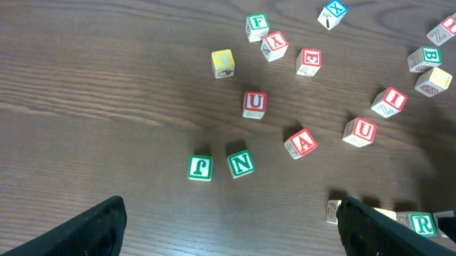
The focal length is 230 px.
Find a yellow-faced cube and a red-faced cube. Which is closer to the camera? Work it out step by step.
Yellow-faced cube: pixel (222, 56), depth ~ 35.0 cm
Red-faced cube: pixel (300, 144), depth ~ 31.6 cm
Comparison: 31.6 < 35.0
Answer: red-faced cube
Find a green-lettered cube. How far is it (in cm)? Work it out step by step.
Location: (200, 163)
Edges: (199, 180), (201, 156)
Size in the image = sqrt((201 - 199)**2 + (180 - 156)**2) = 24 px
Actual size ~ 3.1 cm
Depth = focal length * actual size / size in the image = 230 * 3.1 / 24 = 29.7 cm
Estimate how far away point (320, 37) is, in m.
0.41
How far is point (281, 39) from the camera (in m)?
0.36
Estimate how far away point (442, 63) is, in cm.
40.2
